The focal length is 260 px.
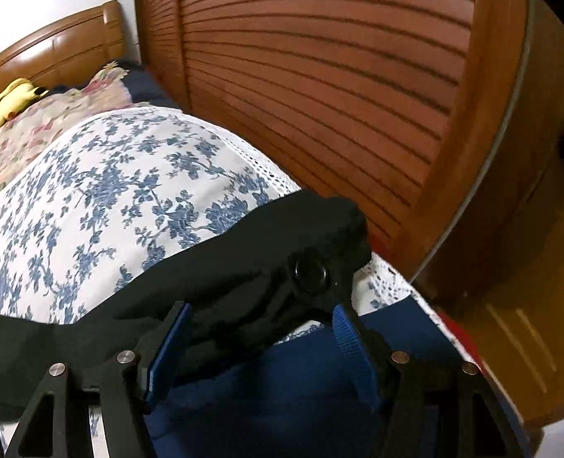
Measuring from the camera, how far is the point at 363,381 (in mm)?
73

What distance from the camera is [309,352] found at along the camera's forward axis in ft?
0.453

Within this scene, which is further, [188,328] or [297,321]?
[297,321]

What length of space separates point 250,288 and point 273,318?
0.072 feet

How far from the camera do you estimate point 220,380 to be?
124 millimetres

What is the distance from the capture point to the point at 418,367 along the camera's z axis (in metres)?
0.068

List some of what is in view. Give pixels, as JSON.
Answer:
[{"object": "dark blue cloth", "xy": [265, 414]}]

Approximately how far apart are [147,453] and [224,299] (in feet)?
0.351

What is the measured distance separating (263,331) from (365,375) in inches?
3.07

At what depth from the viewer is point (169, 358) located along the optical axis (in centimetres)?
7.9

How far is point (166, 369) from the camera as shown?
75mm

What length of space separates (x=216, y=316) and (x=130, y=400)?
0.086m

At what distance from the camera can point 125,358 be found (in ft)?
0.214

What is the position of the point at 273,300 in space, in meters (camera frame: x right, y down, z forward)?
(-0.005, 0.041, 0.146)

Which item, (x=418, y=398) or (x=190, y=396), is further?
(x=190, y=396)

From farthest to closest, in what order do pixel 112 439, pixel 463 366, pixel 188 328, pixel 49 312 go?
pixel 49 312 > pixel 188 328 > pixel 463 366 > pixel 112 439

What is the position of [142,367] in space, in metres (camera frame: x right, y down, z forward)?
(-0.043, 0.042, 0.065)

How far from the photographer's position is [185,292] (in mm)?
138
